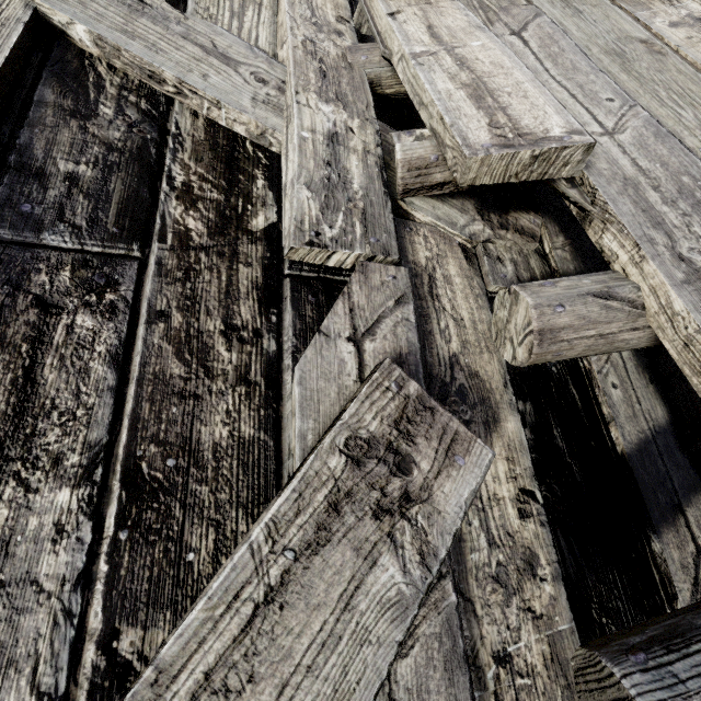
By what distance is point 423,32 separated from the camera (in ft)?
7.13

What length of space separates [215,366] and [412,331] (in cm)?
86

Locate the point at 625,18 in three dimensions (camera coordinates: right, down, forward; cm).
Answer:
(194, -234, 246)

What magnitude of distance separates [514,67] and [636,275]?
130 centimetres

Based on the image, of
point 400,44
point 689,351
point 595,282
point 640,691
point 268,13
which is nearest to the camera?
point 640,691

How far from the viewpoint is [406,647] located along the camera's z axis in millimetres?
1163

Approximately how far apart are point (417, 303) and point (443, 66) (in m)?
1.32

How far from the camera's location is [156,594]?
3.62 feet

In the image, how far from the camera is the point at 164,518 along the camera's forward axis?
3.89ft

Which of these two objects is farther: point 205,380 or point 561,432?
point 561,432

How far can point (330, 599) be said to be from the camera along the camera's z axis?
103 cm

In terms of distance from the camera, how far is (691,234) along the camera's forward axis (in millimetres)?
1415

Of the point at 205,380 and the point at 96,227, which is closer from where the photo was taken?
the point at 205,380

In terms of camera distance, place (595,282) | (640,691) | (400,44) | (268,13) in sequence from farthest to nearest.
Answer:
(268,13)
(400,44)
(595,282)
(640,691)

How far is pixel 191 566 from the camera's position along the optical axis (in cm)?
116

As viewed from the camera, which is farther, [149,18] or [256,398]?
[149,18]

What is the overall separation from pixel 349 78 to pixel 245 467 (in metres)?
2.46

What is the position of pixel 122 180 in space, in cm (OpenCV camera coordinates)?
(-106, -79, 163)

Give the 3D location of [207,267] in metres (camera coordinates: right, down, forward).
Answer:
(-0.65, -0.38, 1.59)

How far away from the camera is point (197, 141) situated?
73.3 inches

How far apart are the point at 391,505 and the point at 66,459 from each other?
109cm

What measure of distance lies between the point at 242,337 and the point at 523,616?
1.61 m

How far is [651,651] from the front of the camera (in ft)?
3.11
